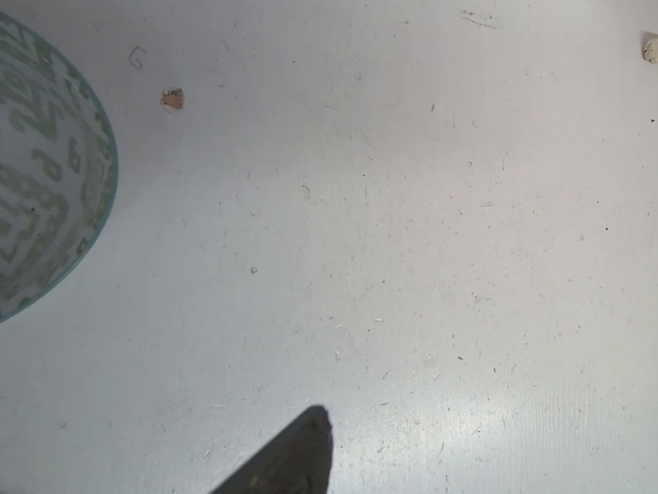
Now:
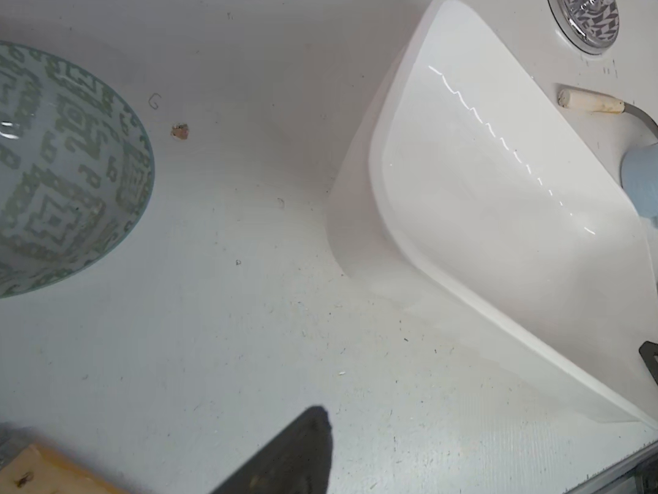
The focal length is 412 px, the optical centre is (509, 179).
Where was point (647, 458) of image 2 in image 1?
out of view
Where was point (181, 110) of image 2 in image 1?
[172, 69]
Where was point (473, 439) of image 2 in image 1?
[538, 467]
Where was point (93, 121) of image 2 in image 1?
[39, 89]
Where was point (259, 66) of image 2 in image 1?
[273, 9]
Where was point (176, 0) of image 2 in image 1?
out of view
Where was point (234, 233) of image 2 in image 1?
[248, 231]
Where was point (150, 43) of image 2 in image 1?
out of view
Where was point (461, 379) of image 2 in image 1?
[525, 399]
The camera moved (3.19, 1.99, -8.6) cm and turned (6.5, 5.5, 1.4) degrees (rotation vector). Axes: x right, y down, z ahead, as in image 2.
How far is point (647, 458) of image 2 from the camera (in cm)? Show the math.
In image 1: out of view, so can't triangulate
Depth by eye ~ 52.7 cm
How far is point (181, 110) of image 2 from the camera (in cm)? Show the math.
In image 1: (172, 69)
Lens distortion: small
Corrected for the turn = (172, 69) rotated by (-6.5, -5.5, -1.4) degrees = (107, 120)
Disparity in x = 107 - 181 = -74 px
Pixels from centre = 107 - 509 = -402 px
Depth = (focal length * move right - pixels from centre * move ahead) / disparity = (412 * 3.19 - (-402) * (-8.6)) / (-74) = (1314.28 - 3457.2) / (-74) = -2142.92 / (-74) = 29.0 cm
